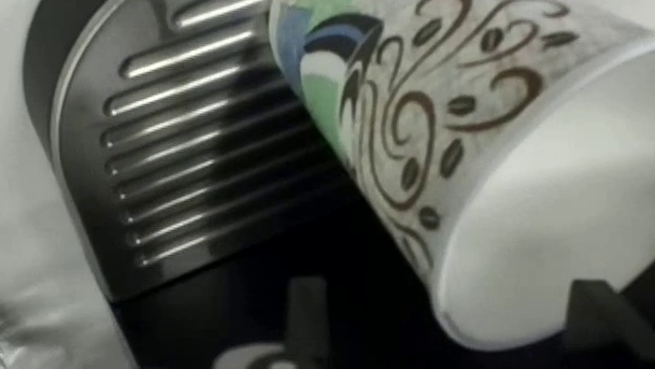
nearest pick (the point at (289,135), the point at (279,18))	the point at (279,18)
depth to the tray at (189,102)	25.4 centimetres
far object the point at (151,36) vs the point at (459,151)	the point at (151,36)
